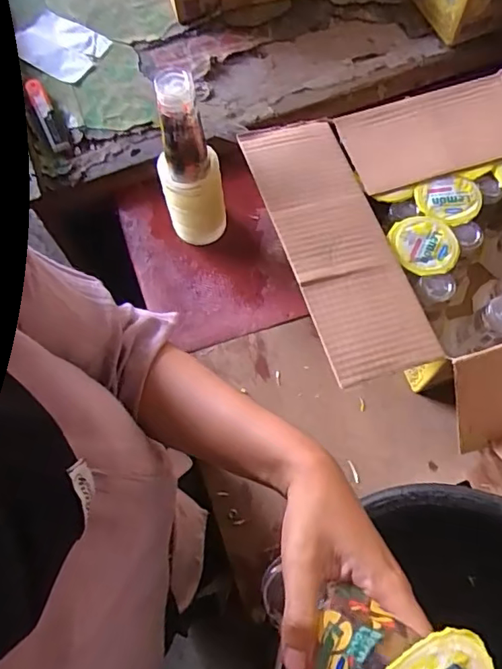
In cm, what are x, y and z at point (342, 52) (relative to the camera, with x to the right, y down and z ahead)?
(14.3, -44.1, 81.3)

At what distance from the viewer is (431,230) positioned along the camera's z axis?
1.917ft

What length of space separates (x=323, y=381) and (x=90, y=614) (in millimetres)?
416

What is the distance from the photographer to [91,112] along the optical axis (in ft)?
2.573

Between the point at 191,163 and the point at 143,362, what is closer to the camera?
the point at 143,362

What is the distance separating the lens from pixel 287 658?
0.239 metres

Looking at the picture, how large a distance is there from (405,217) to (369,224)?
0.048 meters

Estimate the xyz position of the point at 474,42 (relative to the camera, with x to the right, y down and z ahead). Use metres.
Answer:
(0.341, -0.446, 0.793)

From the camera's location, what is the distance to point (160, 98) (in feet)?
1.766

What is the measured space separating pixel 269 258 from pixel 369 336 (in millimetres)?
242

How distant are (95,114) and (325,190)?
0.406m

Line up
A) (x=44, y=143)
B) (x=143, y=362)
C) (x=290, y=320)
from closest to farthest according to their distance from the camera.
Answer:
(x=143, y=362)
(x=290, y=320)
(x=44, y=143)

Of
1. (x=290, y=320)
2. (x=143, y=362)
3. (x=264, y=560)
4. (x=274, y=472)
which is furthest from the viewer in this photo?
(x=290, y=320)

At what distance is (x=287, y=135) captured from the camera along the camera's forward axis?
62.3 cm

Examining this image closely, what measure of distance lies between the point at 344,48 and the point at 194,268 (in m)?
0.431

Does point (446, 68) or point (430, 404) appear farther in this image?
point (446, 68)

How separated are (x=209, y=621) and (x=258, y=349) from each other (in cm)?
74.4

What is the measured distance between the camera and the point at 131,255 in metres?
0.738

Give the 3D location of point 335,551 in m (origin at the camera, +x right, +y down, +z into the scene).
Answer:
(0.044, 0.112, 0.268)

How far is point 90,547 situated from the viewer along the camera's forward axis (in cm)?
28.3

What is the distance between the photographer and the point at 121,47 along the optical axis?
0.826 metres

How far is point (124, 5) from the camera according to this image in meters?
0.862
